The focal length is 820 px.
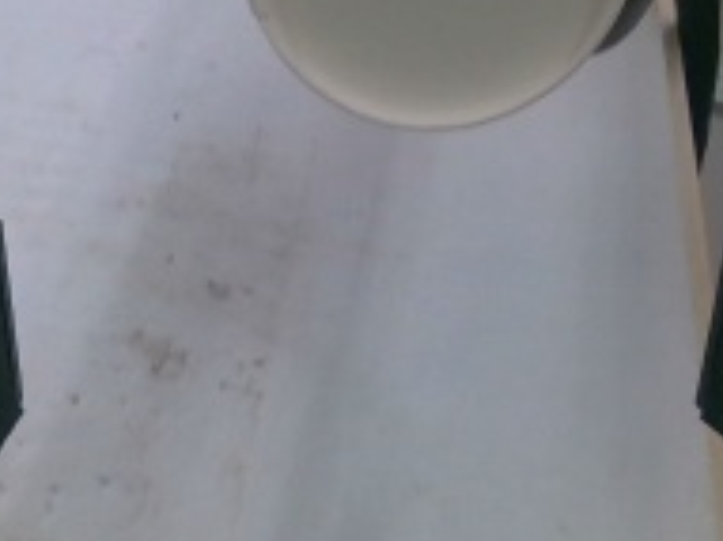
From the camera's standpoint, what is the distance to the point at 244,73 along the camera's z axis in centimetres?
33.7

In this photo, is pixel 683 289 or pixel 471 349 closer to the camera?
pixel 471 349

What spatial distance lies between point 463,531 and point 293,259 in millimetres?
106

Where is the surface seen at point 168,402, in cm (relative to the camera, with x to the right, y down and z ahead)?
(-6.0, 4.1, 25.0)

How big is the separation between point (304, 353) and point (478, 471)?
65mm

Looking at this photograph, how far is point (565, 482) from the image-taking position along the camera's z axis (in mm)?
255

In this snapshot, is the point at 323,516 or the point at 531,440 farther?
the point at 531,440

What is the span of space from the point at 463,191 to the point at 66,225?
14.7 cm

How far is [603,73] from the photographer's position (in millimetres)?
368

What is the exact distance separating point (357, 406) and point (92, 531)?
0.284 ft

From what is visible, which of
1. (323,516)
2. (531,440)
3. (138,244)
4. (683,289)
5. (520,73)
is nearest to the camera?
(520,73)

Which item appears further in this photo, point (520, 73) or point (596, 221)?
point (596, 221)

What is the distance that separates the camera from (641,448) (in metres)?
0.265

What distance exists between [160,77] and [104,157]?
0.157 ft

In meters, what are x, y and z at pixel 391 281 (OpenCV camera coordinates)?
(0.010, 0.004, 0.288)

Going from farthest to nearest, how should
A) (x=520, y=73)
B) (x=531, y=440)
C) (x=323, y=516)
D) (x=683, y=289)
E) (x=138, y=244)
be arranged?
(x=683, y=289), (x=138, y=244), (x=531, y=440), (x=323, y=516), (x=520, y=73)

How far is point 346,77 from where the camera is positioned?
4.63 inches

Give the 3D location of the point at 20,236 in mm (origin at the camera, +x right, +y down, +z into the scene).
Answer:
(-119, -12, 277)

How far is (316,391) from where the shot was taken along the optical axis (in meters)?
0.260

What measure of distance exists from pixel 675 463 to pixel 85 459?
180 millimetres

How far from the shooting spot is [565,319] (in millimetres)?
289

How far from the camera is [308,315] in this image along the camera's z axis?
0.275m

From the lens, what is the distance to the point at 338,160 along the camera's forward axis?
0.316m
